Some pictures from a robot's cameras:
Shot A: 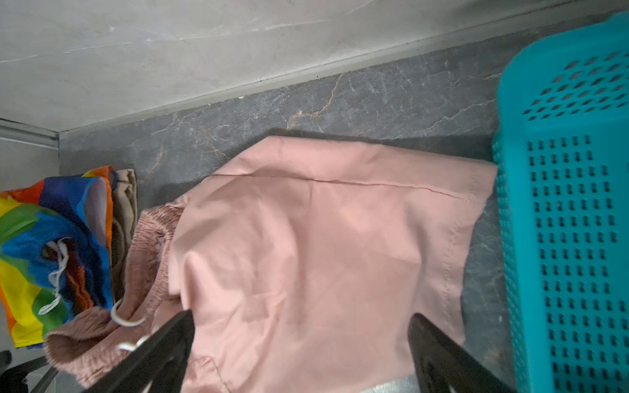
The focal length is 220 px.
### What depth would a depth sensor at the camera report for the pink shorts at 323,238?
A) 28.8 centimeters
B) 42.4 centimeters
A

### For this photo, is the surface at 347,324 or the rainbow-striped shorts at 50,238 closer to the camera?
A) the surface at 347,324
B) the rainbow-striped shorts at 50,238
A

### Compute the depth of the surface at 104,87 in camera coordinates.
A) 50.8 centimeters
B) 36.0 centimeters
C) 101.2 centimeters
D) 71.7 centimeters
B

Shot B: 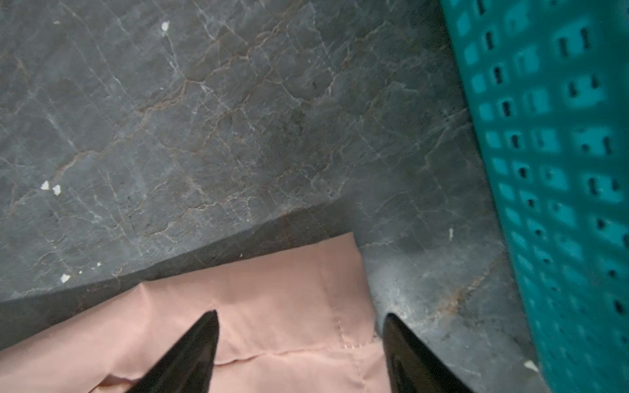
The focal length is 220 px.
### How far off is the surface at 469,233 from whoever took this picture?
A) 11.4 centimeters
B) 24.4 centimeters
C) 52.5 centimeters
A

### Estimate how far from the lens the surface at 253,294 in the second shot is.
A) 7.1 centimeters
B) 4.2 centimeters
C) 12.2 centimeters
C

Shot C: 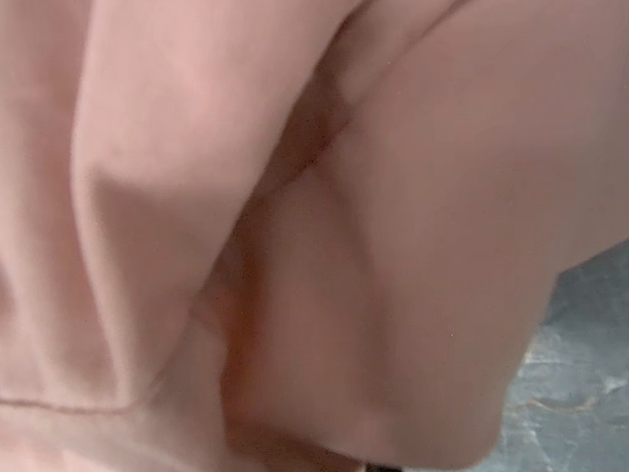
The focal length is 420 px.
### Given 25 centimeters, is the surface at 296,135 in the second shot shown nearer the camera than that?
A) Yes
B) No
A

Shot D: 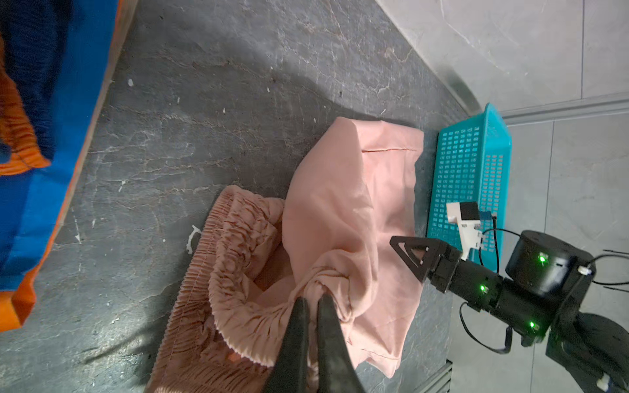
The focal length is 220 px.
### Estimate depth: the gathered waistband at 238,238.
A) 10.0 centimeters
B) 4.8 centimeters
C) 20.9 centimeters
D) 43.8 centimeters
C

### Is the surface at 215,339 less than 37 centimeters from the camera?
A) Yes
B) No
A

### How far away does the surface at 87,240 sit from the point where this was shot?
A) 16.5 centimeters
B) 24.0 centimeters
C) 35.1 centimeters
A

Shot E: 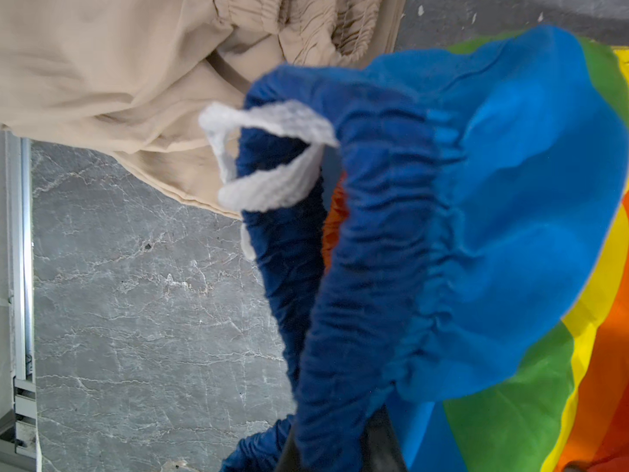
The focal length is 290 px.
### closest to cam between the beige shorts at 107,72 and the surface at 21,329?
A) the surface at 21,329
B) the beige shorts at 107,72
B

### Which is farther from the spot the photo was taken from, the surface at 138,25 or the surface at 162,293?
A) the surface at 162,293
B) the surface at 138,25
A

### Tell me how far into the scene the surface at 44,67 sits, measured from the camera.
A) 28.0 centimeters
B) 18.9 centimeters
B

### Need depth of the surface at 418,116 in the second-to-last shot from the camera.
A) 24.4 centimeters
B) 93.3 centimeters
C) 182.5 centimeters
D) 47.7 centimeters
D

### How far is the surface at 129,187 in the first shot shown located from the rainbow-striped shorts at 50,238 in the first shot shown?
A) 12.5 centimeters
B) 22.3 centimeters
A

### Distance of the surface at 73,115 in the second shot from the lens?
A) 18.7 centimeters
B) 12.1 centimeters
B

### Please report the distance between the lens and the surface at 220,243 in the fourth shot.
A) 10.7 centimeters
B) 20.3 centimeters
B

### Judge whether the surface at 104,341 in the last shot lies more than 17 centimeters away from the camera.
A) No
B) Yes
B

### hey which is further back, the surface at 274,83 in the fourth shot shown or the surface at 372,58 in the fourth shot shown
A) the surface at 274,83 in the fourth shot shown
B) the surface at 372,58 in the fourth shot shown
B

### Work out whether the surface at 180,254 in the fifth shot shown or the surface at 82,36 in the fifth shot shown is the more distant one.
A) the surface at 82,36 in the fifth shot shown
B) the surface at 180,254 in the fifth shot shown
B

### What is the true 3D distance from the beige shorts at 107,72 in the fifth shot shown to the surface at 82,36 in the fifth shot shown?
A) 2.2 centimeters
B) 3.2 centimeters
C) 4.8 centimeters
A

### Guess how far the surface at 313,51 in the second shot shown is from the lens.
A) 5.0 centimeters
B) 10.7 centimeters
B

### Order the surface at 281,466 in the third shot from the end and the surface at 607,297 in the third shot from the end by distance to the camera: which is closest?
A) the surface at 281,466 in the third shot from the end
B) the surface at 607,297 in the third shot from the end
A

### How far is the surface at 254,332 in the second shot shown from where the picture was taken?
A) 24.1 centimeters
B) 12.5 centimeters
B

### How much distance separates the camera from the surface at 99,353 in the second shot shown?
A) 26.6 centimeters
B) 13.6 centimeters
B

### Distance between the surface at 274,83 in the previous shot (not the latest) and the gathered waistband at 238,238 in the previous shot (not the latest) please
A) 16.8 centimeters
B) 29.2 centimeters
A

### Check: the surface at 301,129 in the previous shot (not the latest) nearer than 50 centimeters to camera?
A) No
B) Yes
B

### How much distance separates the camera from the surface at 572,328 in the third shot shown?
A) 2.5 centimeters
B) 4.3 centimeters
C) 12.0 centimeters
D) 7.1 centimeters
C

